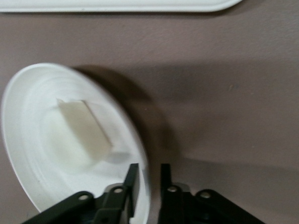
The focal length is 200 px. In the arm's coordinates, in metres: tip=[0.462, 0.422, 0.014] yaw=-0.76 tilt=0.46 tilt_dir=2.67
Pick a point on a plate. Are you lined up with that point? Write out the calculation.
Plate: at (30, 133)
Going straight down, the gripper lands at: (149, 175)
Error right in the image ≈ -0.161 m
Error up in the image ≈ 0.010 m
Image right, in the arm's axes = (cos(yaw), sin(yaw)) = (cos(-0.76), sin(-0.76)) = (0.725, -0.689)
Image up, in the arm's axes = (-sin(yaw), cos(yaw)) = (0.689, 0.725)
Move = error right * image right + error up * image up = -0.161 * (0.725, -0.689) + 0.010 * (0.689, 0.725) = (-0.110, 0.118) m
New position = tip + move = (0.462, 0.422) + (-0.110, 0.118) = (0.352, 0.540) m
Distance to move = sqrt((-0.110)^2 + 0.118^2) = 0.161 m
Lined up (within 0.02 m)? 0.161 >= 0.02, so no
